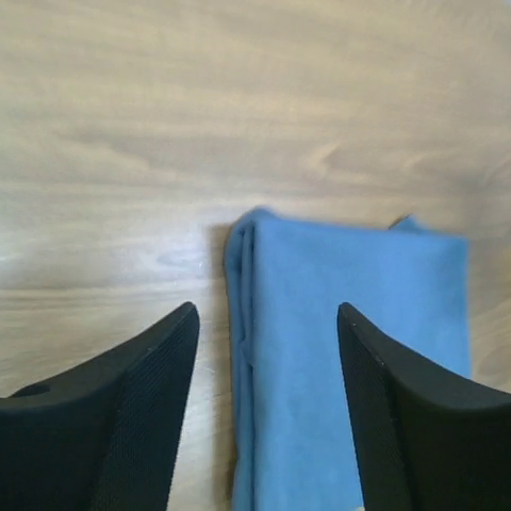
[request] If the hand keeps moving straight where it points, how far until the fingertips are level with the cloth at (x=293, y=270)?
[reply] 11.1 cm in the pointing direction.
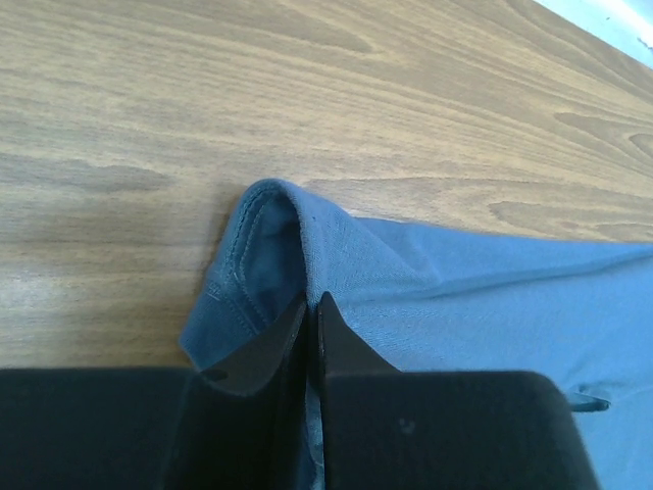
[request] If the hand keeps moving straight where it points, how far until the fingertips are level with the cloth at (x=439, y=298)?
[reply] 3.0 cm in the pointing direction.
